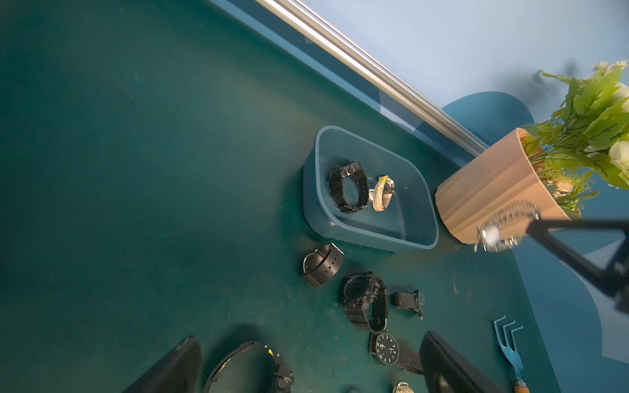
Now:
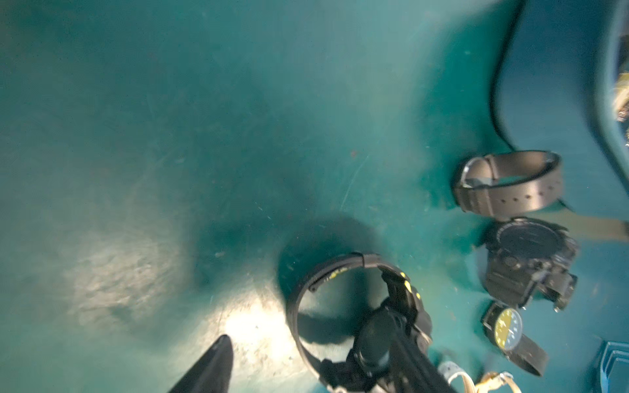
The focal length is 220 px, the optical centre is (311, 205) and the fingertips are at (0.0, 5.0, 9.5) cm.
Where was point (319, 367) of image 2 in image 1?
out of view
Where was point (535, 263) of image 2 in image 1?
[359, 301]
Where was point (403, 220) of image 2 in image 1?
[276, 310]
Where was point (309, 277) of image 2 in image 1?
[211, 374]
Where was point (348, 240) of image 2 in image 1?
[239, 339]
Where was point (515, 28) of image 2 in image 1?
[301, 187]
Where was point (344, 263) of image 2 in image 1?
[229, 356]
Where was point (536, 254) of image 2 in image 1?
[360, 294]
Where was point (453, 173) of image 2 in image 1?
[299, 268]
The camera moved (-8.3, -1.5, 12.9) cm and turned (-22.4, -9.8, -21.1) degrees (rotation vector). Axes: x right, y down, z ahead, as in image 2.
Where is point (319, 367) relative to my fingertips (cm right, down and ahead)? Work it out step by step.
Same point in image 1: out of view, so can't triangulate
Depth ~ 12.8 cm
Right of the camera ~ 0.5 cm
Down from the camera ~ 8.9 cm
From the fingertips = (right, down, depth) - fingertips = (0.5, 8.9, 12.8) - (0.0, 5.0, 9.5) = (0.5, 3.9, 3.3) cm
Between the fingers? no
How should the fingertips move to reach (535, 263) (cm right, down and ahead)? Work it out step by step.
Same point in image 1: (359, 301)
Lens distortion: small
Corrected for the turn = (359, 301) rotated by (22.4, 9.8, 21.1) degrees = (372, 229)
Disparity in x = 372 - 535 = -163 px
Pixels from centre = 372 - 311 = 61 px
Depth = (focal length * move right - pixels from centre * move ahead) / disparity = (220 * (-8.3) - 61 * 12.9) / (-163) = (-1826 - 786.9) / (-163) = -2612.9 / (-163) = 16.0 cm
Right of the camera ~ 16.4 cm
Down from the camera ~ 4.0 cm
From the fingertips = (right, down, depth) - fingertips = (16.4, 4.0, 16.0) - (0.0, 5.0, 9.5) = (16.4, -1.0, 6.5) cm
Between the fingers? no
